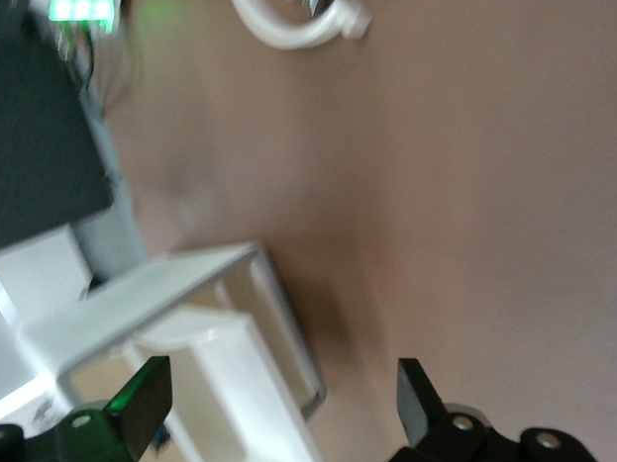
(1) What's the camera depth reading for the drawer located at (235, 378)? Use a full sentence.
Solution: The estimated depth of the drawer located at (235, 378) from the camera is 44.8 cm.
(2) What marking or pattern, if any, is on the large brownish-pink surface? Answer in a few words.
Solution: No pattern, just soft shadows
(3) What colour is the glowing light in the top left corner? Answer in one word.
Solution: Green
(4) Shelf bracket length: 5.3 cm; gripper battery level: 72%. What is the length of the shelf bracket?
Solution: The shelf bracket is 5.3 cm long.
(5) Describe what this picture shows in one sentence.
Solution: A blurry, tilted view from a gripper shows a white cabinet-like unit with an open drawer, a dark panel, a glowing light and a curved white object against a plain brownish-pink surface, with two black gripper fingers at the bottom.
(6) Determine whether the point at (293, 271) is located at a distance greater than 90 cm from the camera.
Solution: no
(7) Can you estimate how far the point at (538, 229) is from the drawer located at (235, 378)? Use a full sentence.
Solution: distance from the drawer located at (235, 378) to the point at (538, 229) is roughly 35.2 cm
